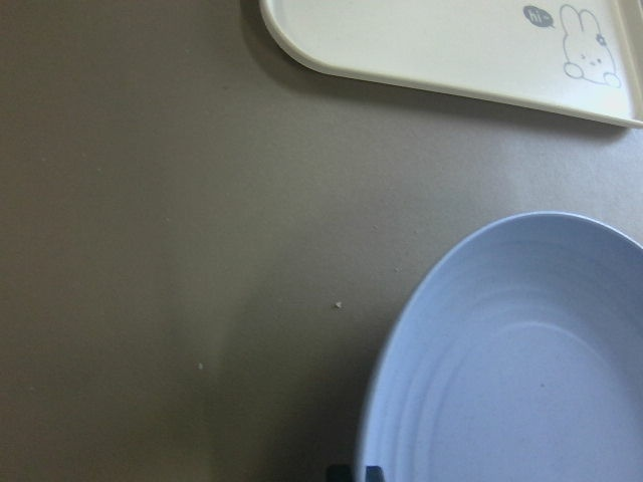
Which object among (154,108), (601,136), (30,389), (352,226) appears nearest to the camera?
(30,389)

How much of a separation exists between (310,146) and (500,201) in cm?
11.5

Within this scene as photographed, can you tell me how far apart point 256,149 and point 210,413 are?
0.11 metres

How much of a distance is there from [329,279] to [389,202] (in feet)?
0.17

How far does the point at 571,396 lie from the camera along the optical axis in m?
0.22

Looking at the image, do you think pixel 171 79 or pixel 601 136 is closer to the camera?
pixel 171 79

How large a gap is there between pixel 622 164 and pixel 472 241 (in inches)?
7.84

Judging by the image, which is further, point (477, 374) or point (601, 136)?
point (601, 136)

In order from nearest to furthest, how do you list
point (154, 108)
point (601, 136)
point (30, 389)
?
1. point (30, 389)
2. point (154, 108)
3. point (601, 136)

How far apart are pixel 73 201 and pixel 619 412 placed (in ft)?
0.87

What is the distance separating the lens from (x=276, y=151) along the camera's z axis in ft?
0.70

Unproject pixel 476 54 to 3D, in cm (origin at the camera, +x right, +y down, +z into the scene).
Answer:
(9.3, -11.4, 28.2)

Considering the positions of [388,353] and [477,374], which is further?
[477,374]

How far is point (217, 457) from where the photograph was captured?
17.5 cm

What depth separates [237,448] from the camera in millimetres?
178

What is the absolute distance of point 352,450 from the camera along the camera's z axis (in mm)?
195

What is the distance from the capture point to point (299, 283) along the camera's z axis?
204 mm

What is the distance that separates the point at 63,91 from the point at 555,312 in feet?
0.77

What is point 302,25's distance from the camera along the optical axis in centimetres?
23.5

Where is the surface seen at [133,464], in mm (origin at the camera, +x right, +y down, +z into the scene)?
(-66, 77, 163)

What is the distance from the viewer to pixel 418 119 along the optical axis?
0.830 ft

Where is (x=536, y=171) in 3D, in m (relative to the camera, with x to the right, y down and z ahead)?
(0.128, -0.043, 0.279)

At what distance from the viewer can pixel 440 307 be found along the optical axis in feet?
0.62
